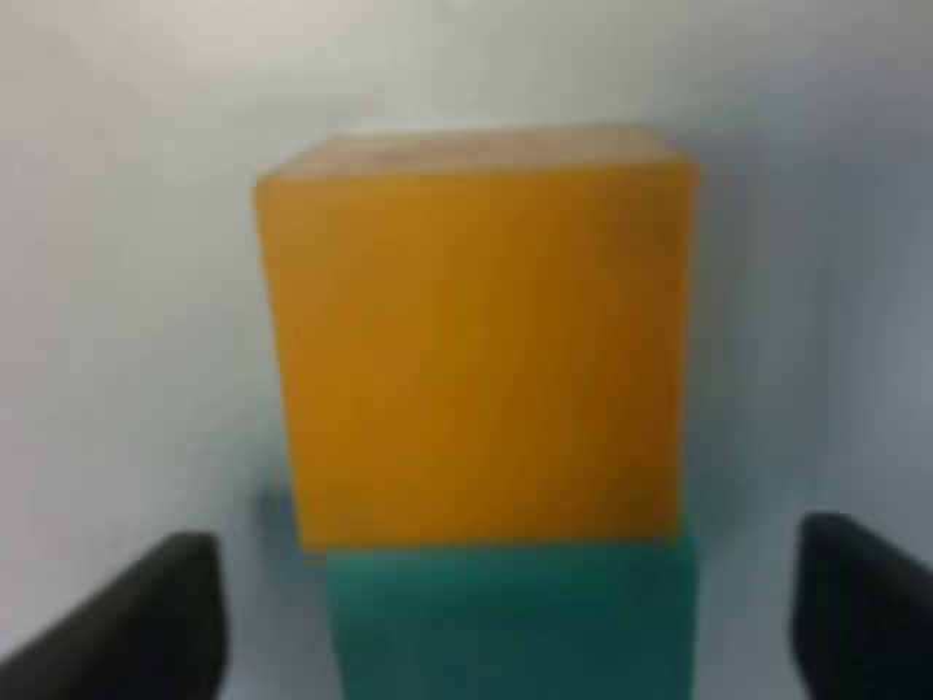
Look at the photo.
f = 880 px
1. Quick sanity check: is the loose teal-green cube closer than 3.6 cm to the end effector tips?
Yes.
